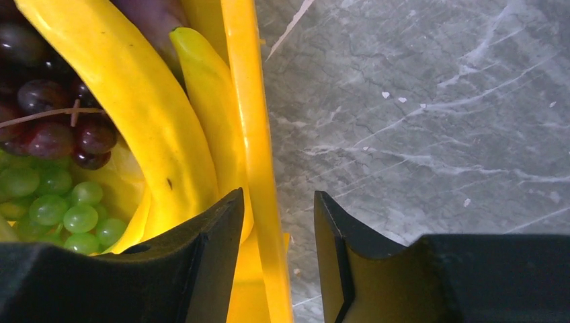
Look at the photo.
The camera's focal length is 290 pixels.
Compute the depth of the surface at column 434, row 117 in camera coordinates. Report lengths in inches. 7.1 inches
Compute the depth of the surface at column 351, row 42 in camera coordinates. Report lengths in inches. 6.7 inches
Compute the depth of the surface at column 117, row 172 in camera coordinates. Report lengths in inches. 8.0 inches
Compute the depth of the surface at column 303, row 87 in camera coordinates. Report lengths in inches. 7.1 inches
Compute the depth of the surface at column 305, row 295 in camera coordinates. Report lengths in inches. 9.2 inches
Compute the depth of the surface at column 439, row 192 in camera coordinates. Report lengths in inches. 7.7 inches
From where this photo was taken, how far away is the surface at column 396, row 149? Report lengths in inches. 7.4 inches
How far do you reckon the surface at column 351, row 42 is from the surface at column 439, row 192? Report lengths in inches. 4.5 inches
